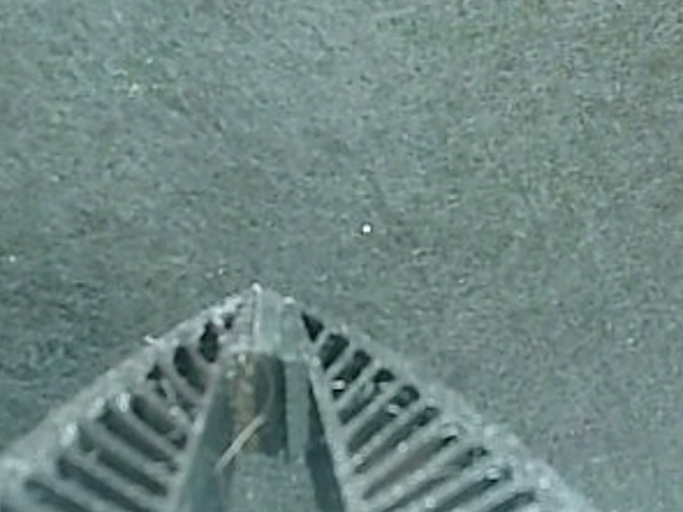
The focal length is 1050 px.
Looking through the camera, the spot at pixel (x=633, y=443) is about 170 mm away.
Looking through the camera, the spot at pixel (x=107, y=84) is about 152 mm away.
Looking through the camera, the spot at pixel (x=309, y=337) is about 126 mm away.
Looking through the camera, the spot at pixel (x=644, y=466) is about 170 mm away.
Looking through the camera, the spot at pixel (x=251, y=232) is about 155 mm away.
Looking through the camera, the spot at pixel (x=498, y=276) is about 167 mm away.
